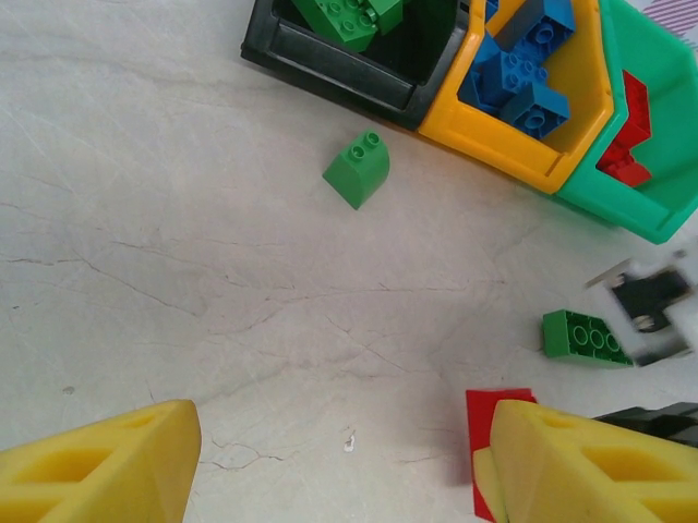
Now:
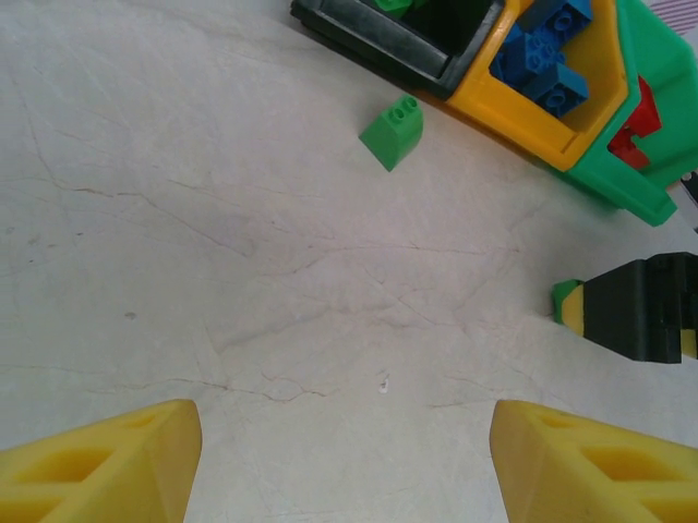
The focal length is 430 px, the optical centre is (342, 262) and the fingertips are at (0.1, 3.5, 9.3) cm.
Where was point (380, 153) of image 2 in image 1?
[345, 192]
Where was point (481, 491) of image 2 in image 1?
out of view
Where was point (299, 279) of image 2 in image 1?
[254, 335]
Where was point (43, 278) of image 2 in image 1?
out of view
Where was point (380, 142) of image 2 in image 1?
[343, 180]
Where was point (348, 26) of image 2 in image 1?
[302, 64]
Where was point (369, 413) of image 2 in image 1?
[332, 475]
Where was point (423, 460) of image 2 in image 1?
[394, 522]
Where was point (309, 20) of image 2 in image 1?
[262, 60]
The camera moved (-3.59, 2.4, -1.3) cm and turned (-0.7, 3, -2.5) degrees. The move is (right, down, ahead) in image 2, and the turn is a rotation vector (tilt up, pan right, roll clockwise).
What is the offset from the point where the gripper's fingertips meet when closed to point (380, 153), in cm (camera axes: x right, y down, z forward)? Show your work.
Match in image 1: (345, 192)
Lens distortion: small
Without the rotation = (345, 192) rotated by (0.7, -3, 2.5) degrees = (326, 186)
Parallax in x = 326 - 380 = -54 px
Pixels from centre = 326 - 342 = -16 px
Depth = (focal length · move right - pixels from centre · move ahead) / parallax = (430 · (-3.59) - (-16) · (-1.3)) / (-54) = (-1543.7 - 20.8) / (-54) = -1564.5 / (-54) = 29.0 cm
Right of the camera = (x - centre x) · depth / focal length = (380 - 342) · 29.0 / 430 = 2.6 cm
Down from the camera = (y - centre y) · depth / focal length = (153 - 262) · 29.0 / 430 = -7.4 cm
From the fingertips = (right, down, depth) - fingertips = (2.6, -7.4, 29.0) - (0.1, 3.5, 9.3) = (2.5, -10.9, 19.7) cm
Between the fingers? no
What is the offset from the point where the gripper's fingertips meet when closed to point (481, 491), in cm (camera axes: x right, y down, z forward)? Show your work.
Match in image 1: out of view, so can't triangulate
Depth by eye ≈ 25.0 cm
Right of the camera ≈ 8.2 cm
Down from the camera ≈ 13.5 cm
From the fingertips = (right, down, depth) - fingertips = (8.2, 13.5, 25.0) - (0.1, 3.5, 9.3) = (8.1, 10.0, 15.7) cm
Between the fingers? no
